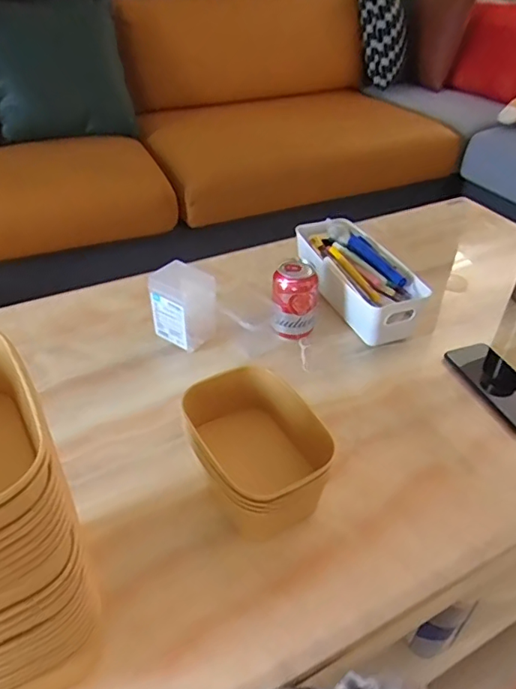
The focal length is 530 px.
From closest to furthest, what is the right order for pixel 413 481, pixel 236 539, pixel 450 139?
pixel 236 539, pixel 413 481, pixel 450 139

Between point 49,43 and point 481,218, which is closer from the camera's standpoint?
point 481,218

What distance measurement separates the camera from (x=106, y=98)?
1.543 metres

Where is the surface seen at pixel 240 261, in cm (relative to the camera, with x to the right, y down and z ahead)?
(-3.1, -14.6, 92.7)

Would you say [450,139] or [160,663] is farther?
[450,139]

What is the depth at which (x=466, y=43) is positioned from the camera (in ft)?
7.148

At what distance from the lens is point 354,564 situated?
0.516 metres

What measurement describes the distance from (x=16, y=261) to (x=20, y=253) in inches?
2.67

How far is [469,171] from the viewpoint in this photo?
179.9 centimetres

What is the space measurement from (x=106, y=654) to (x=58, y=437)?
268 mm

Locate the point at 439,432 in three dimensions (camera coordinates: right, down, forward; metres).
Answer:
(0.218, 0.106, 0.634)

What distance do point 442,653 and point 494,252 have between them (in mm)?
725

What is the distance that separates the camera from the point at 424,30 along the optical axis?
6.209 feet

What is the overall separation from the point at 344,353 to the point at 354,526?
0.890 feet

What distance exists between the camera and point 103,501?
22.30 inches

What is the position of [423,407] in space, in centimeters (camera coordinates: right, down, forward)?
(21.0, 8.0, 66.8)

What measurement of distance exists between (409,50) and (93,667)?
2.162 m

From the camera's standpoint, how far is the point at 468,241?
109.5 cm

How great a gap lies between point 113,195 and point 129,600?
1.110m

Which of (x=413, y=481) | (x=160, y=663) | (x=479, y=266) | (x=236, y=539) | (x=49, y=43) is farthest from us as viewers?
(x=49, y=43)

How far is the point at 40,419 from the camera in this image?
30.9cm

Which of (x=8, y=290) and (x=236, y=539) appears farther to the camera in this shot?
(x=8, y=290)

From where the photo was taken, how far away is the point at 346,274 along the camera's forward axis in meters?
0.786
